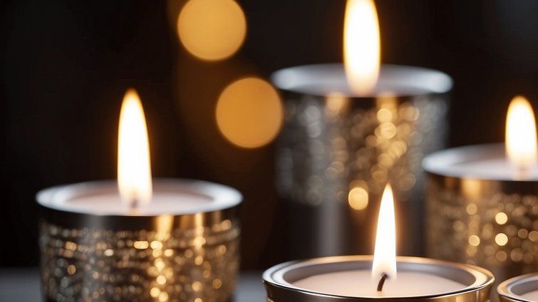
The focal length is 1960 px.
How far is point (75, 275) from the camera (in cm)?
67.3
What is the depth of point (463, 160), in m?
0.774
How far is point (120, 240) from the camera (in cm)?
66.6
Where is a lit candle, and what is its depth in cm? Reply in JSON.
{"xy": [137, 298], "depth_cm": 67.0}
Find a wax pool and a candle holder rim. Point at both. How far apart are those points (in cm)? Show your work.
Wax pool: pixel (369, 283), depth ≈ 61.9 cm
Candle holder rim: pixel (378, 301), depth ≈ 58.2 cm
Offset in the image plane ≈ 0.7 cm
Depth offset = 61.9 − 58.2 = 3.7 cm
Straight-line distance = √(offset in the image plane² + depth offset²) = √(0.7² + 3.7²) = 3.8 cm
